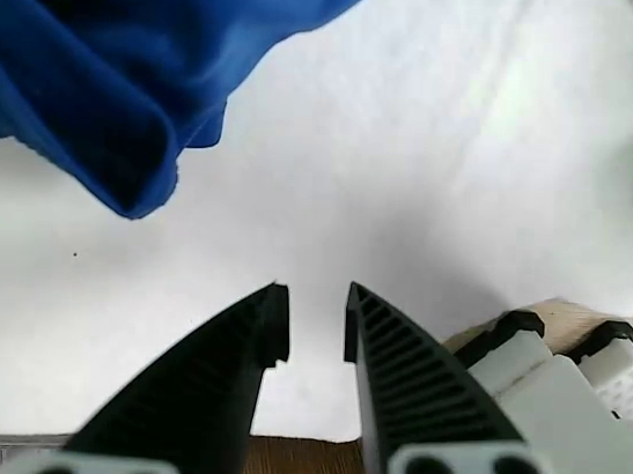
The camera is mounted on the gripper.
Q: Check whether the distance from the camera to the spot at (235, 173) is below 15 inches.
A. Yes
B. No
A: A
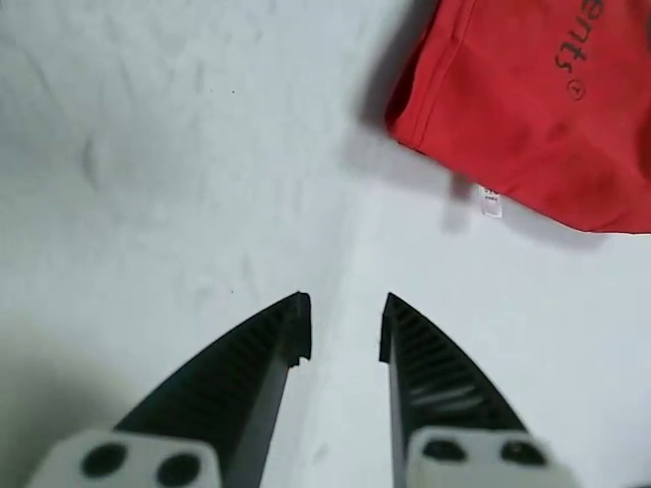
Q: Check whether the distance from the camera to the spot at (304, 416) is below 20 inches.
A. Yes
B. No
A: A
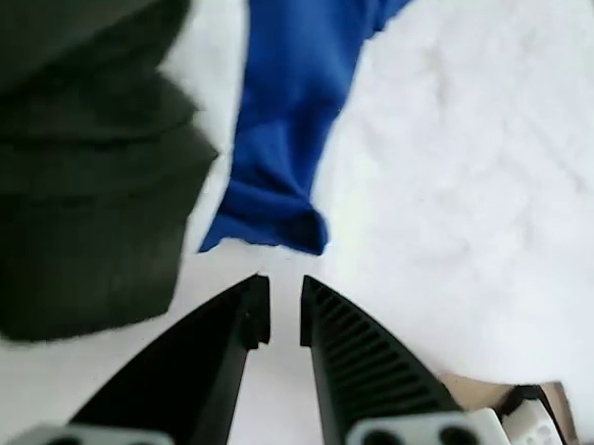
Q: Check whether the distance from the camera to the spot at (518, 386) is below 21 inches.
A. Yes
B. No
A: A
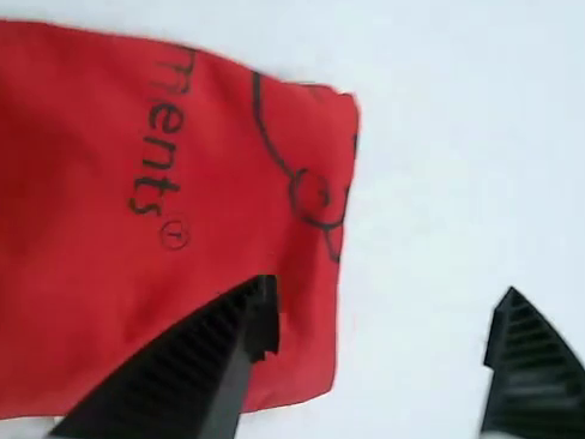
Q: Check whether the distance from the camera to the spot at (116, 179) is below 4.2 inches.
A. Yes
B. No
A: B
